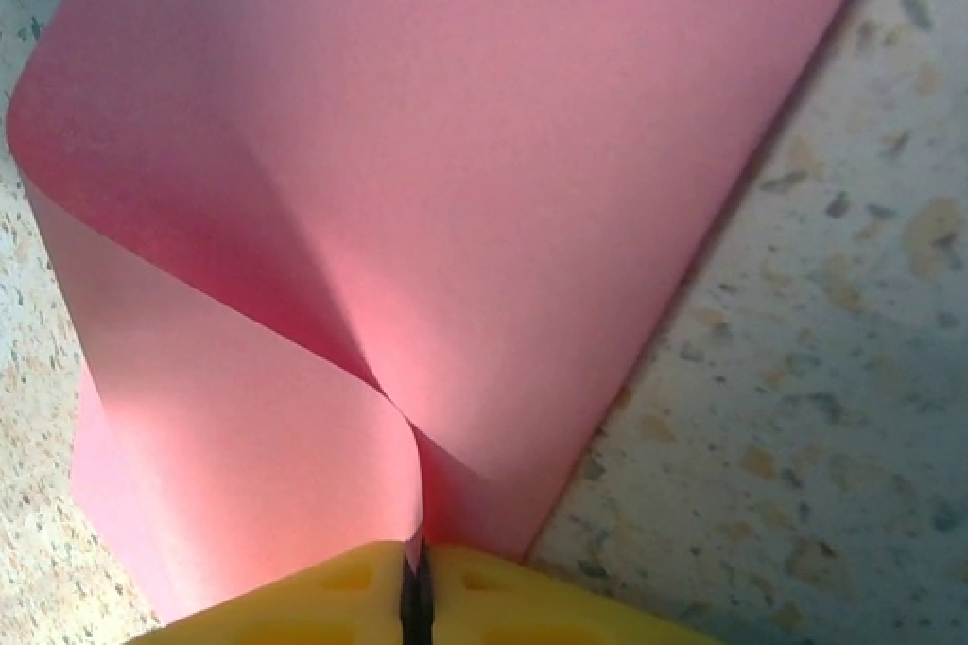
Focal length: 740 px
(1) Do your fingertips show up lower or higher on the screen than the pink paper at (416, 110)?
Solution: lower
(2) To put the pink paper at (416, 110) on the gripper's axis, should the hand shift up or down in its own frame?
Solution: up
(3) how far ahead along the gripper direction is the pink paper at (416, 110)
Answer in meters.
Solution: 0.012 m
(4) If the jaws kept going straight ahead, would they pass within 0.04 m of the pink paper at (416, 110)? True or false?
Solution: false
